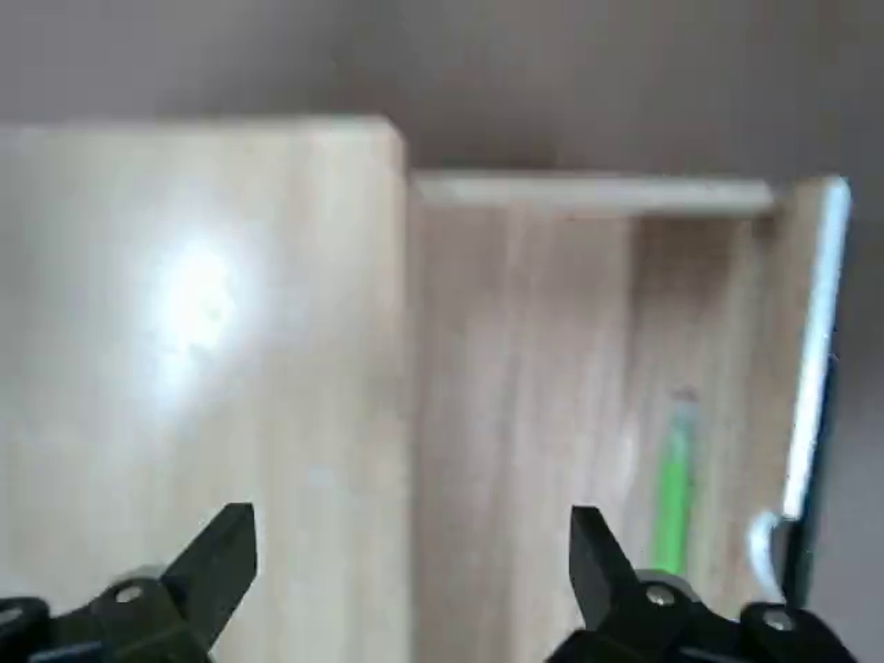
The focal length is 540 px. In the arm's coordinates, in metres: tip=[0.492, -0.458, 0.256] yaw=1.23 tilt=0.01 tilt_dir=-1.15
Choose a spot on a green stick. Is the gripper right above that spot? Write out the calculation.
Green stick: pixel (673, 482)
Going straight down, the gripper lands at: (437, 386)
Gap right in the picture ≈ 0.142 m
Gap up in the picture ≈ -0.060 m
Picture right, in the arm's axes = (cos(yaw), sin(yaw)) = (cos(1.23), sin(1.23)) = (0.334, 0.942)
Picture up, in the arm's axes = (-sin(yaw), cos(yaw)) = (-0.942, 0.334)
Move = gap right × picture right + gap up × picture up = 0.142 × (0.334, 0.942) + (-0.060) × (-0.942, 0.334) = (0.104, 0.114) m
Goal = tip + move = (0.492, -0.458) + (0.104, 0.114) = (0.596, -0.344) m
Distance to move = √(0.104² + 0.114²) = 0.154 m
Lined up (within 0.02 m)? 0.154 ≥ 0.02, so no
